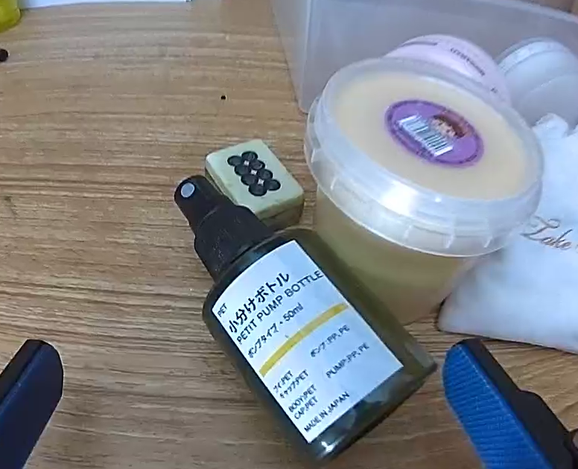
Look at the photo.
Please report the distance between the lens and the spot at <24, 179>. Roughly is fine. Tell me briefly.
17 cm or so.
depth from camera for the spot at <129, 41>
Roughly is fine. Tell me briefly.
Somewhere near 25 cm.
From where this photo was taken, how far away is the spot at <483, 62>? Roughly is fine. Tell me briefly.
Somewhere near 15 cm.
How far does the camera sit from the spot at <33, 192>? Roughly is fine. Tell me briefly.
The camera is 17 cm from the spot at <33, 192>.
